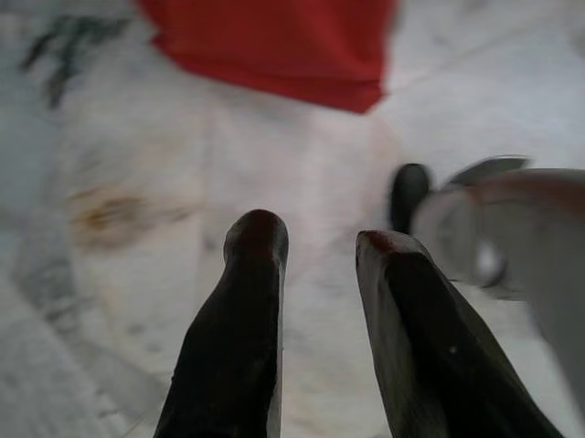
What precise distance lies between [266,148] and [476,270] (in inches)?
16.62

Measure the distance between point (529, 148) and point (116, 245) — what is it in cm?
70.4

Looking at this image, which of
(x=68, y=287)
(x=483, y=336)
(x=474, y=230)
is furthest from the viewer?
(x=68, y=287)

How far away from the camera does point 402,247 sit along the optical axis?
0.259 ft

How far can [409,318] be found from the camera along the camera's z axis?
6.3cm

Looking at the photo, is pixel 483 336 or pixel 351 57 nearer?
pixel 483 336

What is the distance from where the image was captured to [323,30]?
1.259 ft

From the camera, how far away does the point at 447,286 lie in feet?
0.22

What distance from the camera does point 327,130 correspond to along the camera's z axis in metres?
0.59

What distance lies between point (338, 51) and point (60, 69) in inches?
19.71

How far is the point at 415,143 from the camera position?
58.2 centimetres

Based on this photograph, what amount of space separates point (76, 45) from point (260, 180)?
382 mm

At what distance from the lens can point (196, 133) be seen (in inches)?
24.50

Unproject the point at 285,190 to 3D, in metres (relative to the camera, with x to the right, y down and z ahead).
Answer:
(-0.016, -0.046, 0.616)

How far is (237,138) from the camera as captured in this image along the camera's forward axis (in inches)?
24.15

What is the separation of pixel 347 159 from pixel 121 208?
1.329 ft

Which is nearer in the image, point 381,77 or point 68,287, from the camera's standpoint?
point 381,77

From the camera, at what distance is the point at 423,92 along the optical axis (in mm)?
567

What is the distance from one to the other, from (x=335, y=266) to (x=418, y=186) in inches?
7.38

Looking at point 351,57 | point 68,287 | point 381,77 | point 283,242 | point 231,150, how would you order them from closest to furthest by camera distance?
point 283,242 < point 351,57 < point 381,77 < point 231,150 < point 68,287

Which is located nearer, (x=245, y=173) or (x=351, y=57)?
(x=351, y=57)

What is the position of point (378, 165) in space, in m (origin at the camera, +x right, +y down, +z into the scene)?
(0.134, -0.084, 0.594)

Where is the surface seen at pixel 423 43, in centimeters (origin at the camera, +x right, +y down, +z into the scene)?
(19.3, -26.3, 55.6)
